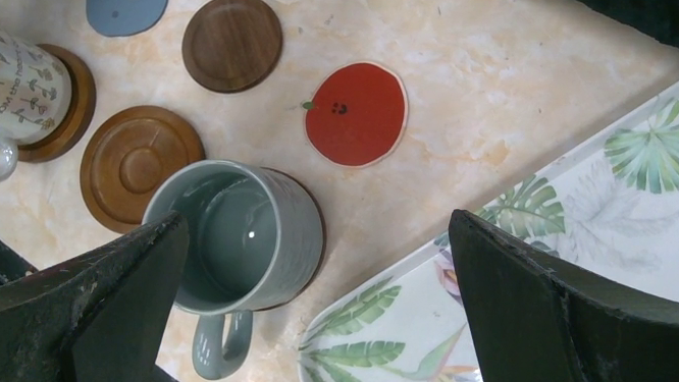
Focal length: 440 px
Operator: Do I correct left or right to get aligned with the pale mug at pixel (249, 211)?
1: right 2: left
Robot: 2
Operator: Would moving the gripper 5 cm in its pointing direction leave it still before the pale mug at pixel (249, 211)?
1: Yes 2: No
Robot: 1
